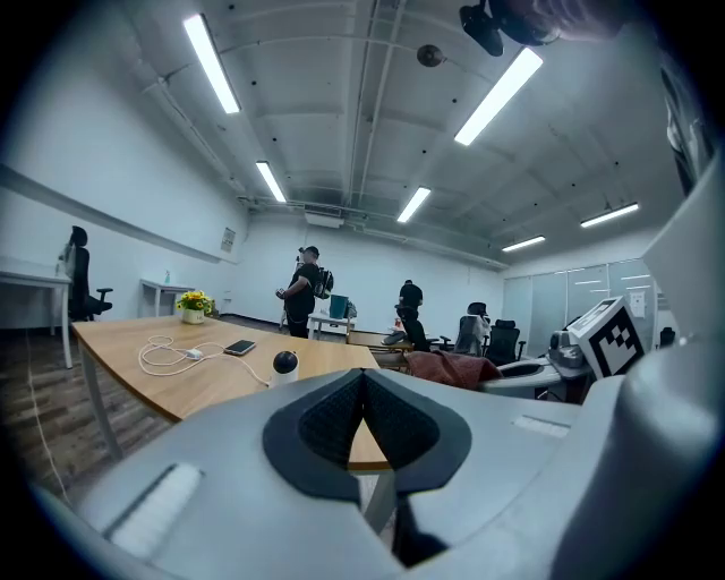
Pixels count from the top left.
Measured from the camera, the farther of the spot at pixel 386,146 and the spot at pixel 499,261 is the spot at pixel 499,261.
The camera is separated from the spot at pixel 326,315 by 7.2 feet.
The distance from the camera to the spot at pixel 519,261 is 14.1 feet.
